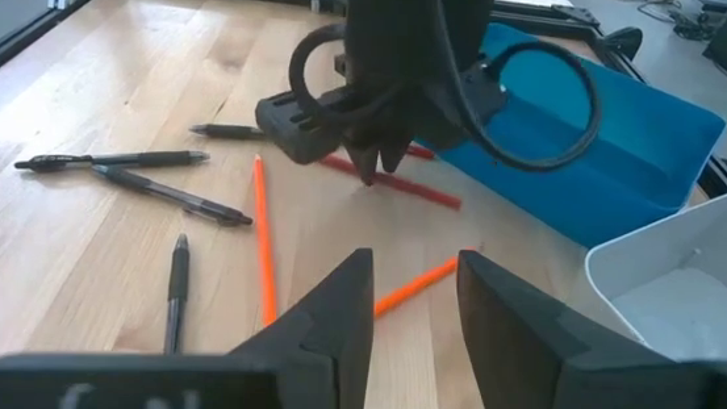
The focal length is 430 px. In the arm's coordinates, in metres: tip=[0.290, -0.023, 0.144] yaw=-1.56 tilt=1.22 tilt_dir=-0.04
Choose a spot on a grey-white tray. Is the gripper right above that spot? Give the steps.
Grey-white tray: at (686, 288)
Where the gripper would land: below the image
Error right in the image ≈ 0.253 m
Error up in the image ≈ 0.133 m
Image right, in the arm's axes = (cos(yaw), sin(yaw)) = (cos(-1.56), sin(-1.56)) = (0.011, -1.000)
Image up, in the arm's axes = (-sin(yaw), cos(yaw)) = (1.000, 0.011)
Move = error right × image right + error up × image up = 0.253 × (0.011, -1.000) + 0.133 × (1.000, 0.011) = (0.136, -0.252) m
Goal = tip + move = (0.290, -0.023) + (0.136, -0.252) = (0.426, -0.275) m
Distance to move = √(0.136² + (-0.252)²) = 0.286 m
Lined up (within 0.02 m)? 0.286 ≥ 0.02, so no
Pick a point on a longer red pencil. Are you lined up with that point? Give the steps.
Longer red pencil: at (391, 182)
Where the gripper would land: below the image
Error right in the image ≈ 0.026 m
Error up in the image ≈ 0.226 m
Image right, in the arm's axes = (cos(yaw), sin(yaw)) = (cos(-1.56), sin(-1.56)) = (0.011, -1.000)
Image up, in the arm's axes = (-sin(yaw), cos(yaw)) = (1.000, 0.011)
Move = error right × image right + error up × image up = 0.026 × (0.011, -1.000) + 0.226 × (1.000, 0.011) = (0.226, -0.024) m
Goal = tip + move = (0.290, -0.023) + (0.226, -0.024) = (0.516, -0.047) m
Distance to move = √(0.226² + (-0.024)²) = 0.227 m
Lined up (within 0.02 m)? 0.227 ≥ 0.02, so no
